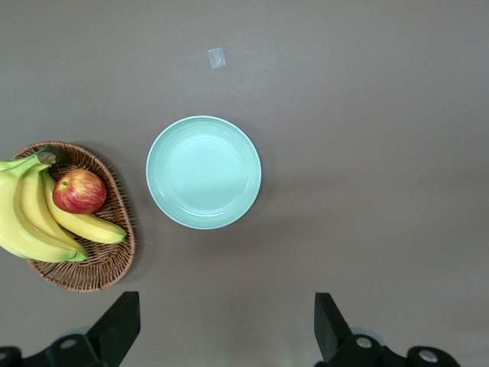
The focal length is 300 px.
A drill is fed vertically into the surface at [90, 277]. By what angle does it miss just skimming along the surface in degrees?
62 deg

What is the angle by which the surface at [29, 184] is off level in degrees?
50 deg

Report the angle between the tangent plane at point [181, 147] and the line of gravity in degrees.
86 deg

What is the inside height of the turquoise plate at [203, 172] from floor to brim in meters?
0.02m

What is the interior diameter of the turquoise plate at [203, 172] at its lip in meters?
0.19m

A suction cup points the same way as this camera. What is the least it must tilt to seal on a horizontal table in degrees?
12 deg

